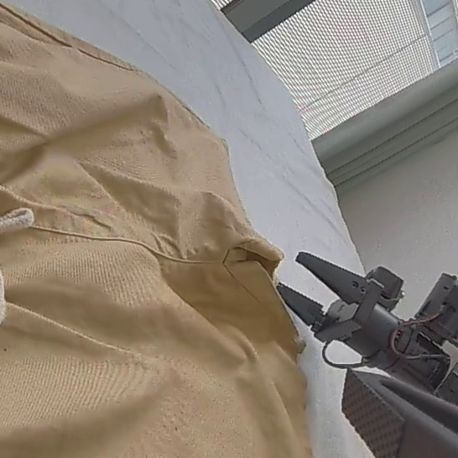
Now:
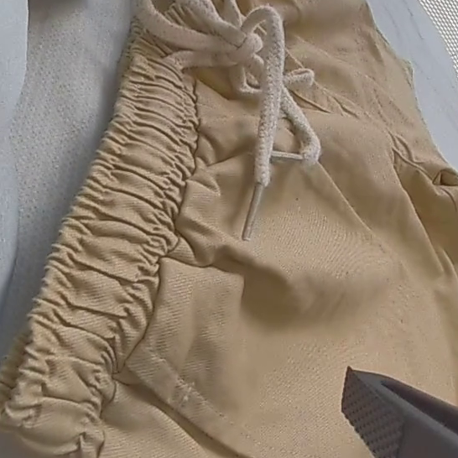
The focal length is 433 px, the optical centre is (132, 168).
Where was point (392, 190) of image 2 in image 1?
[147, 305]
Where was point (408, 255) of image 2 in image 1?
[192, 356]
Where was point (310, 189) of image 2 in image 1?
[24, 336]
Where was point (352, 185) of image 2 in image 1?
[90, 315]
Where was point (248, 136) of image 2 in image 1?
out of view
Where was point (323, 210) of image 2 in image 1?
[48, 350]
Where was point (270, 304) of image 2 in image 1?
out of view
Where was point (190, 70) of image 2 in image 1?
out of view
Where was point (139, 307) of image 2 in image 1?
out of view
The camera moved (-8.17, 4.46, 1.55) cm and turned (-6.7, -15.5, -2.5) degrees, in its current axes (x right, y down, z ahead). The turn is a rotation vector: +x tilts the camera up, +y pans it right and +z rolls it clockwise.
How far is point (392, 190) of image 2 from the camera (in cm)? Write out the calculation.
In image 1: (147, 305)
Lens distortion: too large to triangulate
Depth ≈ 24.7 cm
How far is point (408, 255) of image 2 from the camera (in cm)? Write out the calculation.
In image 1: (192, 356)
Lens distortion: too large to triangulate
Depth ≈ 28.3 cm
